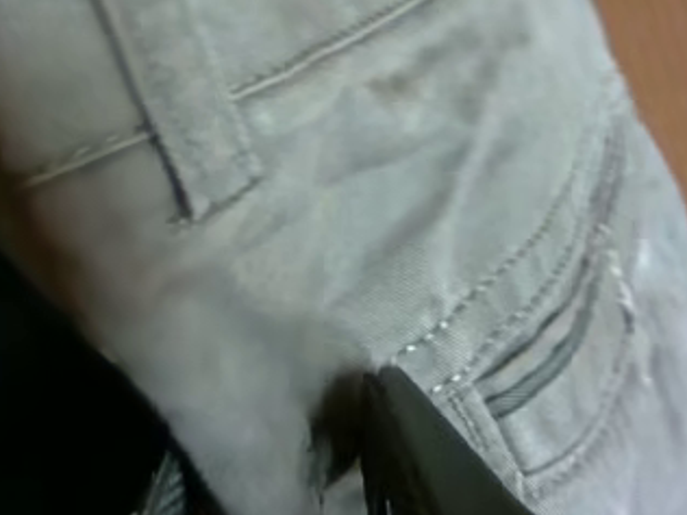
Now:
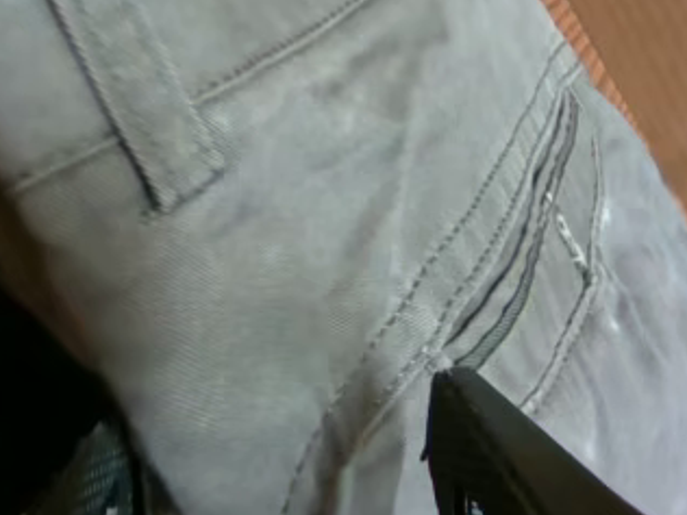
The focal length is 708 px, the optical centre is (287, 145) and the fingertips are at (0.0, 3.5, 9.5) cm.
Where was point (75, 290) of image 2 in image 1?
[95, 300]
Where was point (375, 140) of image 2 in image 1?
[438, 144]
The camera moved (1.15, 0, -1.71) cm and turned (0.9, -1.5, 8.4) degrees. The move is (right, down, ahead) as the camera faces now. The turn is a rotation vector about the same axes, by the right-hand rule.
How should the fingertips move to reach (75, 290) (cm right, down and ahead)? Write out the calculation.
Same point in image 1: (95, 300)
Lens distortion: small
Without the rotation = (95, 300) rotated by (-0.9, 1.5, -8.4) degrees = (139, 336)
Parallax in x = 139 - 75 = 64 px
Pixels from centre = 139 - 287 = -148 px
Depth = (focal length * move right - pixels from centre * move ahead) / parallax = (708 * 1.15 - (-148) * (-1.71)) / 64 = (814.2 - 253.08) / 64 = 561.12 / 64 = 8.8 cm
Right of the camera = (x - centre x) * depth / focal length = (75 - 287) * 8.8 / 708 = -2.6 cm
Down from the camera = (y - centre y) * depth / focal length = (290 - 145) * 8.8 / 708 = 1.8 cm
Offset = (right, down, depth) - fingertips = (-2.6, 1.8, 8.8) - (0.0, 3.5, 9.5) = (-2.6, -1.7, -0.7) cm
Between the fingers? no
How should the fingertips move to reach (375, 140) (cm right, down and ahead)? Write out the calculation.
Same point in image 1: (438, 144)
Lens distortion: small
Without the rotation = (438, 144) rotated by (-0.9, 1.5, -8.4) degrees = (456, 132)
Parallax in x = 456 - 375 = 81 px
Pixels from centre = 456 - 287 = 169 px
Depth = (focal length * move right - pixels from centre * move ahead) / parallax = (708 * 1.15 - 169 * (-1.71)) / 81 = (814.2 - (-288.99)) / 81 = 1103.19 / 81 = 13.6 cm
Right of the camera = (x - centre x) * depth / focal length = (375 - 287) * 13.6 / 708 = 1.7 cm
Down from the camera = (y - centre y) * depth / focal length = (140 - 145) * 13.6 / 708 = -0.1 cm
Offset = (right, down, depth) - fingertips = (1.7, -0.1, 13.6) - (0.0, 3.5, 9.5) = (1.7, -3.6, 4.1) cm
Between the fingers? no
